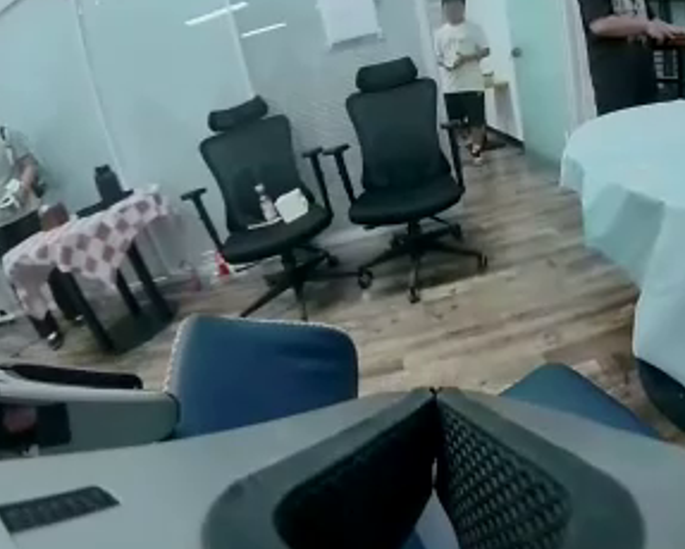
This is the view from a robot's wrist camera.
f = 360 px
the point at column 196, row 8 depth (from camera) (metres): 1.81
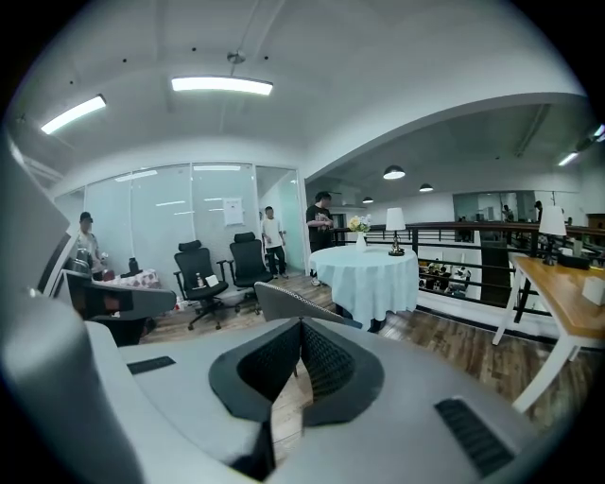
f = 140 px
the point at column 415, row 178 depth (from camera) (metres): 4.29
